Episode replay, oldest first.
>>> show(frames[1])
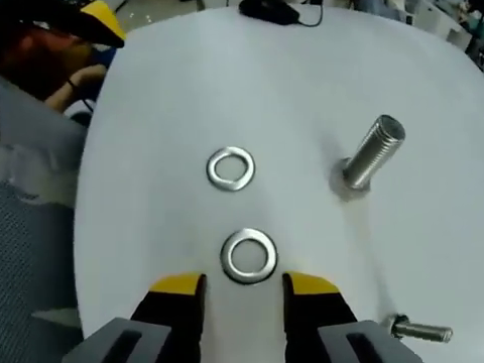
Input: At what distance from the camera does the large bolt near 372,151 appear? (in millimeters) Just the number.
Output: 102
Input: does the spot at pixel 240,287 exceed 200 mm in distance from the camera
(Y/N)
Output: N
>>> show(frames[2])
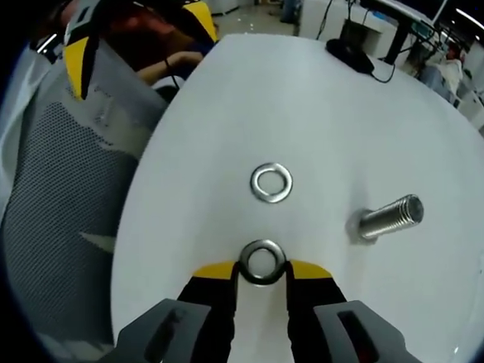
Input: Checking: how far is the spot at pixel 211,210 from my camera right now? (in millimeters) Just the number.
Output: 143
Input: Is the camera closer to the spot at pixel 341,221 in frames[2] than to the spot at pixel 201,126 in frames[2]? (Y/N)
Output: Y
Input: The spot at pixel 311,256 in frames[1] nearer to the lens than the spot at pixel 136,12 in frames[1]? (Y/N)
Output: Y
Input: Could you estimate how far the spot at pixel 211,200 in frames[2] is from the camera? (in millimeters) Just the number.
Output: 146
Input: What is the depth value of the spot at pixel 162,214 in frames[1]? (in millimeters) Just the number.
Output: 144
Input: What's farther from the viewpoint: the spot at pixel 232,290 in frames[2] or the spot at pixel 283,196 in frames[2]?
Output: spot at pixel 283,196 in frames[2]
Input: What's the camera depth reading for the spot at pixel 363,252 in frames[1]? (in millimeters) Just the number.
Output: 126
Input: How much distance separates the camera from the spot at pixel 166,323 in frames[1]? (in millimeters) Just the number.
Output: 63
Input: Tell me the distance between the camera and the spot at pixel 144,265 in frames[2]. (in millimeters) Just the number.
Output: 129
